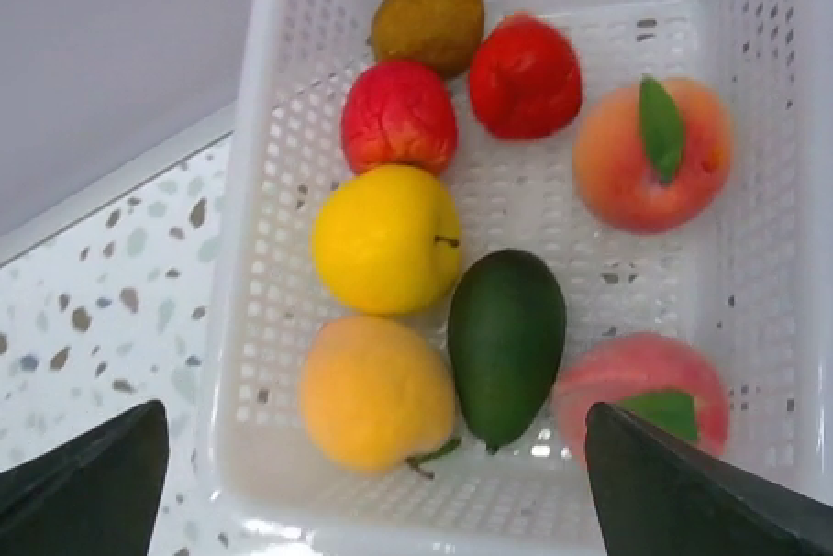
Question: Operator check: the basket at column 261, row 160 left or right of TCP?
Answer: Left!

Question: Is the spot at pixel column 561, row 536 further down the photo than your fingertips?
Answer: Yes.

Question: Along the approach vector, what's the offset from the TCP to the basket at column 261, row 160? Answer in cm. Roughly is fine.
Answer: About 21 centimeters, forward only.

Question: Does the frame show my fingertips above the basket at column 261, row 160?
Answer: No.

